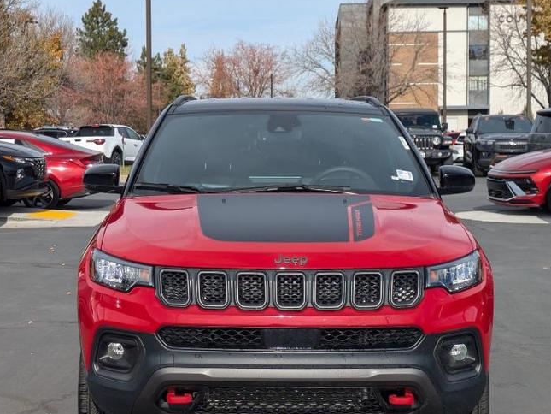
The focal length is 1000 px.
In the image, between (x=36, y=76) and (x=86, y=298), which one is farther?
(x=36, y=76)

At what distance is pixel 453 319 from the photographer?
3.98 m

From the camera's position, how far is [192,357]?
12.6 ft

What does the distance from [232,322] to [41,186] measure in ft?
44.8

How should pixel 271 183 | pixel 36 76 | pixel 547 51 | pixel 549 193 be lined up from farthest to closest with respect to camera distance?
pixel 547 51
pixel 36 76
pixel 549 193
pixel 271 183

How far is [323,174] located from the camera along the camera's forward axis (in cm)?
528

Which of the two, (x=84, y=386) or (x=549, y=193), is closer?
(x=84, y=386)

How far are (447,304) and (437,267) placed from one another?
0.52ft

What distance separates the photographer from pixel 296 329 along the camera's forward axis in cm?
388

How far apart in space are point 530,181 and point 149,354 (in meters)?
13.3

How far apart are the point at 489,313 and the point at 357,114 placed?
200 cm

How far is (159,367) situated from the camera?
3.86 metres

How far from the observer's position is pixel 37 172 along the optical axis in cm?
1685

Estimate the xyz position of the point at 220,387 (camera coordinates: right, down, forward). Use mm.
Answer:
(-210, 695, 3856)

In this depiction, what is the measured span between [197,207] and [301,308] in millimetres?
923

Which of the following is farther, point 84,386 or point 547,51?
point 547,51

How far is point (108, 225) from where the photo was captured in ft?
14.9

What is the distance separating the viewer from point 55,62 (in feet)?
154

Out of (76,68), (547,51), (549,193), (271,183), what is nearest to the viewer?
(271,183)

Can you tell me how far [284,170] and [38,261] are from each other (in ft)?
22.4

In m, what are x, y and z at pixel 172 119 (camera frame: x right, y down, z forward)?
(-0.60, -0.51, 5.78)

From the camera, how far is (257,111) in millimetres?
5732

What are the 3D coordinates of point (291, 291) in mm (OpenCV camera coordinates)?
(64, 331, 3942)
